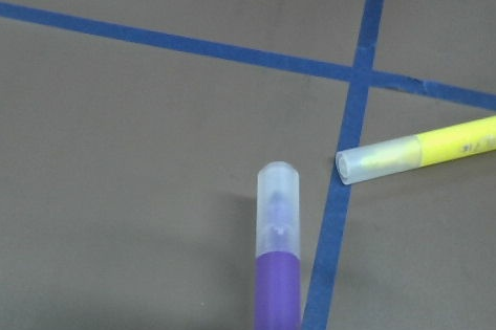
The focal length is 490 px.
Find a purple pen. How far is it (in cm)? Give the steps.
Pixel: (277, 312)
Opposite edges: (254, 315), (300, 315)
Apparent size = 300 − 254 = 46 px
Real size ≈ 1.5 cm
Distance from the camera = focal length × real size / apparent size = 490 × 1.5 / 46 = 16.0 cm
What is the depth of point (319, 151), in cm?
23.1
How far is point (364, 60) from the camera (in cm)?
25.3
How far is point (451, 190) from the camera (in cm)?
22.2
